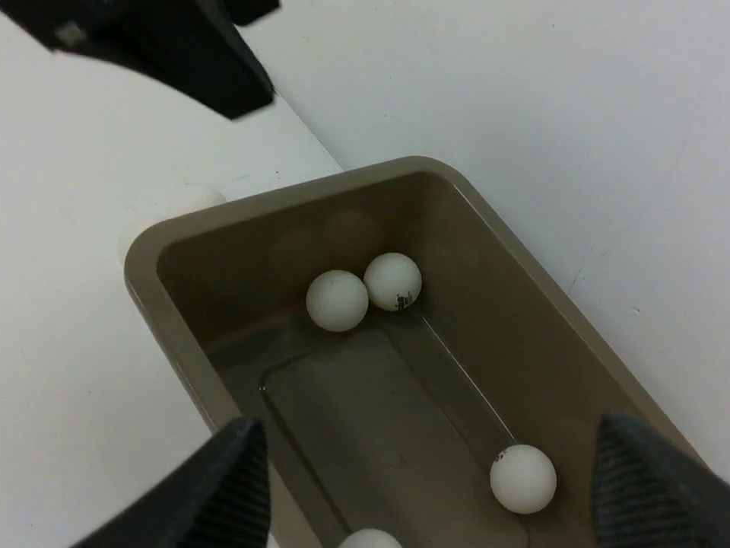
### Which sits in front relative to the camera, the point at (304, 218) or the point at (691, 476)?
the point at (691, 476)

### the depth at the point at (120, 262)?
roughly 44.9 centimeters

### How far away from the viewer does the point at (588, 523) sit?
roughly 42.7 centimeters

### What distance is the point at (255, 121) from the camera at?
roughly 57.1 centimeters

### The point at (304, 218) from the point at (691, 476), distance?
roughly 33.0 centimeters

